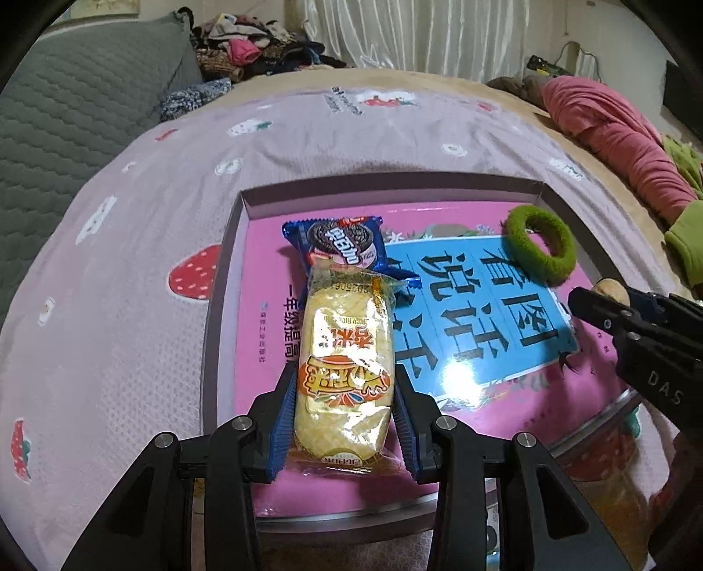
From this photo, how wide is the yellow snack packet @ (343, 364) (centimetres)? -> 4.0
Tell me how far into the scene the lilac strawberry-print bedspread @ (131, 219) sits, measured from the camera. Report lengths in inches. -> 8.9
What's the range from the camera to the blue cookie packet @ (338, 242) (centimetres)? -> 16.2
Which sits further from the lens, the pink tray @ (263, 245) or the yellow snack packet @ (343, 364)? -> pink tray
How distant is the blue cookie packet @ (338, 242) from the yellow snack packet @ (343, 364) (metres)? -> 0.082
